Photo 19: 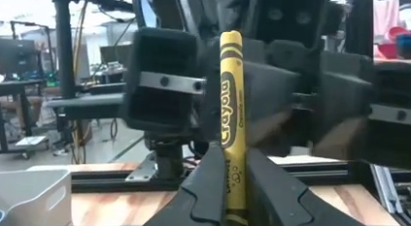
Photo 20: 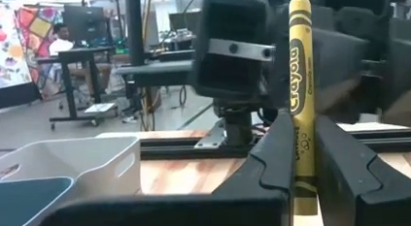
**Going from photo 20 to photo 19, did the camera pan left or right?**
right

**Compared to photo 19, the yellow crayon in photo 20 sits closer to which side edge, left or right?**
right

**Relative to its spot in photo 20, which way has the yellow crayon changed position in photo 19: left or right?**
left

